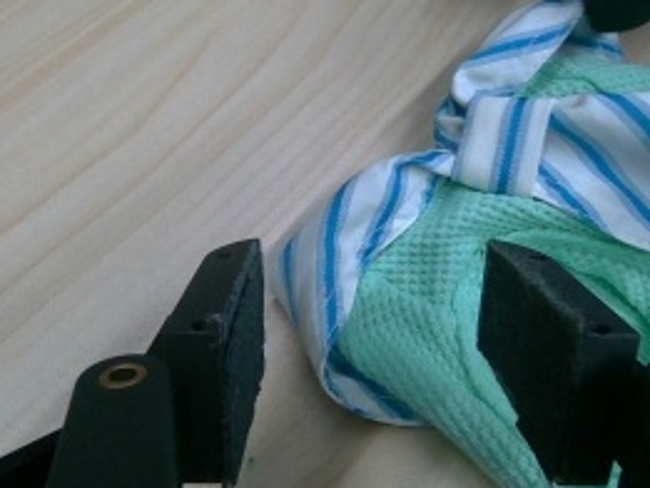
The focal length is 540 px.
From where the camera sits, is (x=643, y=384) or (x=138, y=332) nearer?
(x=643, y=384)

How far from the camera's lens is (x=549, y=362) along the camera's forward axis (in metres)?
0.075

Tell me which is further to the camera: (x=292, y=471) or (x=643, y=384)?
(x=292, y=471)

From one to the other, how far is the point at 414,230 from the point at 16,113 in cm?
12.4

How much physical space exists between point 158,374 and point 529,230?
9.5cm

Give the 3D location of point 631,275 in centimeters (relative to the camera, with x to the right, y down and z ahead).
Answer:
(7.7, 0.8, 13.5)

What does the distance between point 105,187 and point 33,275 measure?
3.1 centimetres

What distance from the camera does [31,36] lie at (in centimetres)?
17.6

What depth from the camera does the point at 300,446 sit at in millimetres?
125

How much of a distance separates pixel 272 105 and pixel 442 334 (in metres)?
0.090

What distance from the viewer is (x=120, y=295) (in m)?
0.138

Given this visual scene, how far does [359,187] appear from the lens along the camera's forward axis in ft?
0.426

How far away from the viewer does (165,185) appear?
0.154m

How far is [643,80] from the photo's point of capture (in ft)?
0.516

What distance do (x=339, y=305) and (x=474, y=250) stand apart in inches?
1.42

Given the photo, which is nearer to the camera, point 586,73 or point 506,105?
point 506,105

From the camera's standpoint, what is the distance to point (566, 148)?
13.3 centimetres

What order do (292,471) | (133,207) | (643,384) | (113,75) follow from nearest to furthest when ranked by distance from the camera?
(643,384) < (292,471) < (133,207) < (113,75)

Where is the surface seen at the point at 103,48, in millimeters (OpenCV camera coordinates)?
(-73, -64, 176)

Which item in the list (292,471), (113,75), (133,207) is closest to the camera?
(292,471)

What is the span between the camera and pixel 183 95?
0.170 metres

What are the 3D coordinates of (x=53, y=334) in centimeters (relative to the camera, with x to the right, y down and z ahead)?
(-6.7, 2.2, 13.2)

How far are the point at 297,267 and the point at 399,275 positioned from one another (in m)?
0.025
